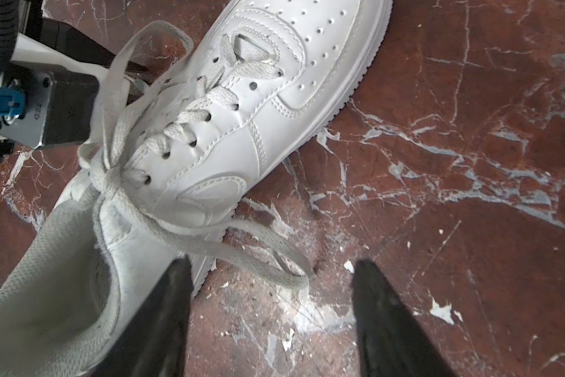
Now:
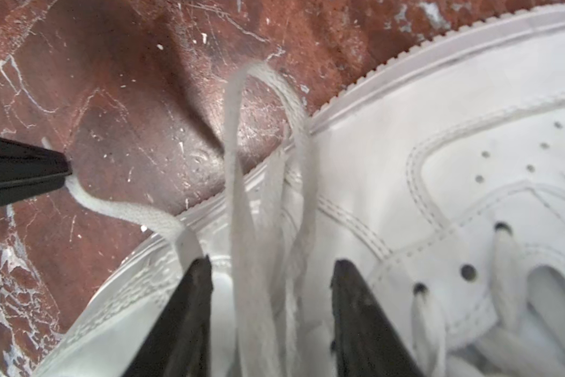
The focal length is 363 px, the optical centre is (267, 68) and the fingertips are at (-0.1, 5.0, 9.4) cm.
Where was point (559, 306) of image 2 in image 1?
[249, 49]
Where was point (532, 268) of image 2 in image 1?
[234, 39]
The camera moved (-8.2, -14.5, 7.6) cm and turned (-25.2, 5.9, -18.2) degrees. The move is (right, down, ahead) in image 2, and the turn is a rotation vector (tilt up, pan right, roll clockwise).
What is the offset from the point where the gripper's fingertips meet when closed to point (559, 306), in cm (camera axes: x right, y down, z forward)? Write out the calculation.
In image 1: (249, 49)
Lens distortion: small
Without the rotation = (249, 49) rotated by (25.2, -5.9, 18.2) degrees = (242, -137)
Shift in y = -137 - 306 = -443 px
Pixels from centre = -137 - 68 = -205 px
Depth = (focal length * move down - pixels from centre * move ahead) / shift = (363 * (-14.5) - (-205) * 7.6) / (-443) = (-5263.5 - (-1558)) / (-443) = -3705.5 / (-443) = 8.4 cm
Right of the camera: about 6.8 cm
Down from the camera: about 5.1 cm
From the fingertips = (right, down, depth) - fingertips = (6.8, 5.1, 8.4) - (-0.1, 5.0, 9.4) = (6.9, 0.1, -1.0) cm
Is that point where the fingertips would close? no
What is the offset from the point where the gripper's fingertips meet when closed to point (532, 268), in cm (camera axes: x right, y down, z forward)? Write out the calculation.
In image 1: (234, 39)
Lens distortion: small
Without the rotation = (234, 39) rotated by (25.2, -5.9, 18.2) degrees = (229, -156)
Shift in y = -156 - 268 = -424 px
Pixels from centre = -156 - 68 = -224 px
Depth = (focal length * move down - pixels from centre * move ahead) / shift = (363 * (-14.5) - (-224) * 7.6) / (-424) = (-5263.5 - (-1702.4)) / (-424) = -3561.1 / (-424) = 8.4 cm
Right of the camera: about 6.1 cm
Down from the camera: about 4.4 cm
From the fingertips = (right, down, depth) - fingertips = (6.1, 4.4, 8.4) - (-0.1, 5.0, 9.4) = (6.2, -0.6, -1.0) cm
Is that point where the fingertips would close? no
